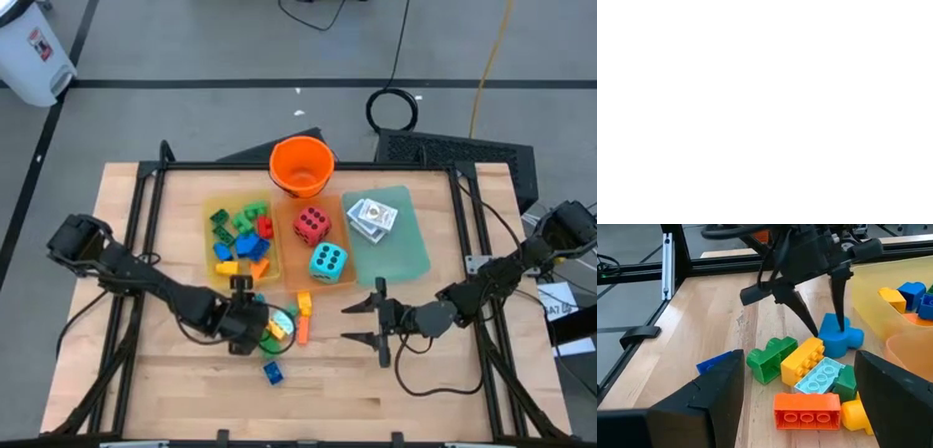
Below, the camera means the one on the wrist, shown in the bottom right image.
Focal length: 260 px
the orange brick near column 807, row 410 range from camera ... 9 inches.
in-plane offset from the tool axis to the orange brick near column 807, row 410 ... Right 1 inch, then down 4 inches.
